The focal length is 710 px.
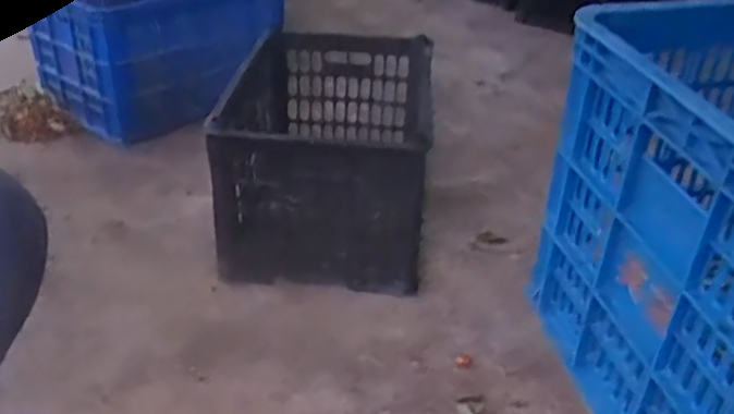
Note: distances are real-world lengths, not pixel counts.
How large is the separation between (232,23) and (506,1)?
40.70 inches

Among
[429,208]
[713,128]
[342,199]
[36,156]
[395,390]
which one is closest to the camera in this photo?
[713,128]

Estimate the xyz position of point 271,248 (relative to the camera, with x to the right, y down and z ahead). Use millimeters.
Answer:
(-160, 71, 1191)

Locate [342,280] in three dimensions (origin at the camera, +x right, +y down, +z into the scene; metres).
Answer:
(-0.042, 0.126, 1.213)

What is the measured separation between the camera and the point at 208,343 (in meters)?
1.10

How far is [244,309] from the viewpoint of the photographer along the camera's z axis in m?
1.14

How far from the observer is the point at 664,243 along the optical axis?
0.52m

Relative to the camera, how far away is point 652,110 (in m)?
0.49

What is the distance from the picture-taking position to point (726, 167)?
0.43 m

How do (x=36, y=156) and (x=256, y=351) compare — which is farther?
(x=36, y=156)

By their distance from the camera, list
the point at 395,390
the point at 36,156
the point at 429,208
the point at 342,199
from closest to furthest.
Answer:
the point at 395,390, the point at 342,199, the point at 429,208, the point at 36,156

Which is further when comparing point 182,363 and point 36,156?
point 36,156

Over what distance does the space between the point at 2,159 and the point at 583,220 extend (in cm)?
136.0

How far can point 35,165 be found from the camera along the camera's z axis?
1.58m

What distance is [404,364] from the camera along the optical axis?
1075mm

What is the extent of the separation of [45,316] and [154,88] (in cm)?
62.2

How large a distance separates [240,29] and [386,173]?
747mm

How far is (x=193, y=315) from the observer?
1.15 m

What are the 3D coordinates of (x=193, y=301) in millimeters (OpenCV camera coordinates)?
(-287, 156, 1170)

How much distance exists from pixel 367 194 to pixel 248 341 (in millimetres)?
297

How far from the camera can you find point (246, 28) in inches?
66.50

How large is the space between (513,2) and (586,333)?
1816 mm

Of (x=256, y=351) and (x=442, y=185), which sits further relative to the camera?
(x=442, y=185)
